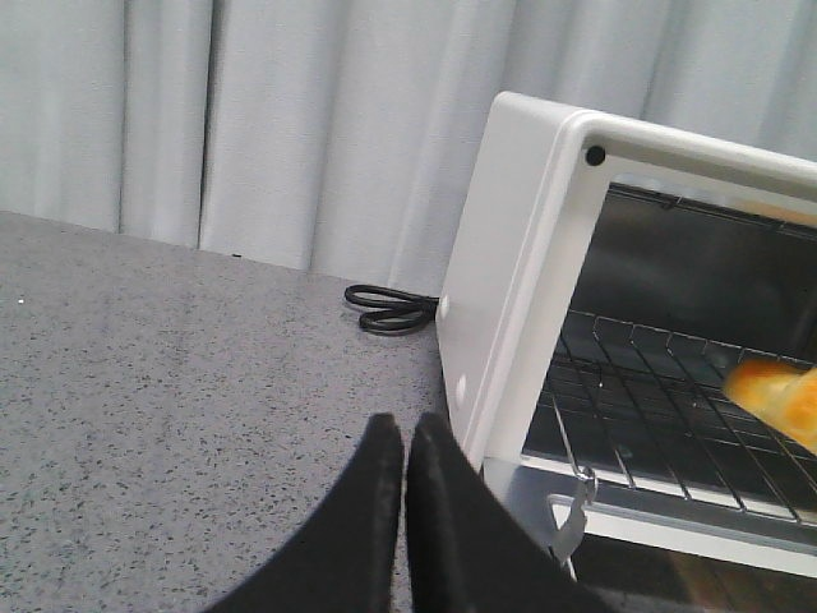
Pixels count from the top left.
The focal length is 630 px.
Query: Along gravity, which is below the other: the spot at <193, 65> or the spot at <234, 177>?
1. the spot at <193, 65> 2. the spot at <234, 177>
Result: 2
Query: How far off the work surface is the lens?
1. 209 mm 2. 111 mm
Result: 1
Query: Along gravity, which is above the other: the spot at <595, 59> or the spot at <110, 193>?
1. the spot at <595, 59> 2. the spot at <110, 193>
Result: 1
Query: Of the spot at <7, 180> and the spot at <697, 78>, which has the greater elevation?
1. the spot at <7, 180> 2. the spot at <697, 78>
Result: 2
